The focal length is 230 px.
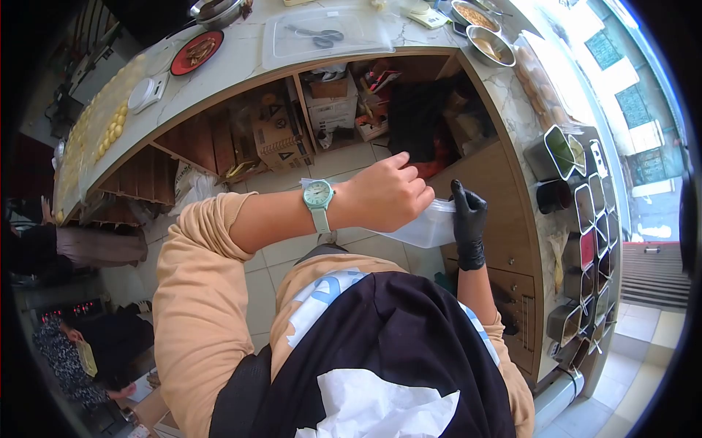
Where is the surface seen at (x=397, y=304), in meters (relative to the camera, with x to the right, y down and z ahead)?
(0.051, 0.089, 0.233)

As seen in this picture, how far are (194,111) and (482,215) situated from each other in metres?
0.788

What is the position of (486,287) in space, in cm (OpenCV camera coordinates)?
(22.8, 10.8, 32.3)

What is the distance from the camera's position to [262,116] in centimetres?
88.0

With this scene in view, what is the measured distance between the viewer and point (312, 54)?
1.545 ft

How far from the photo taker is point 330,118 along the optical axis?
1062 millimetres

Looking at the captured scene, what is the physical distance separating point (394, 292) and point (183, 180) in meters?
1.231

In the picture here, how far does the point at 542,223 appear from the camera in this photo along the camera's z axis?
1.650ft

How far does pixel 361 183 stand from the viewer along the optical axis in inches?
9.76

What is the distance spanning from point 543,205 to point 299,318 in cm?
68.3

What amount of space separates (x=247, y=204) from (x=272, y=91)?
0.901 metres

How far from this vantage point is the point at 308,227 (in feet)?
0.799

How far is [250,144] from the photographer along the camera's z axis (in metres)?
0.893

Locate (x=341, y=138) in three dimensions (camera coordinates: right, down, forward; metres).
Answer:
(-0.059, -0.493, 1.244)

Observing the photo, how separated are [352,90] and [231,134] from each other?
0.631 metres

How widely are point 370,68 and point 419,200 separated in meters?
1.072

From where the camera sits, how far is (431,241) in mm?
306

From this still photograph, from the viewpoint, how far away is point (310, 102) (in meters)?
0.914
